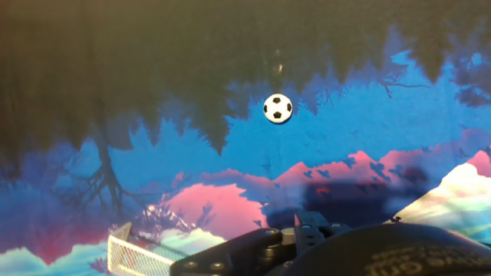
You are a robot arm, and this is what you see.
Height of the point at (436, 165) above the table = 0.0 in
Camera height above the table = 17.7 in
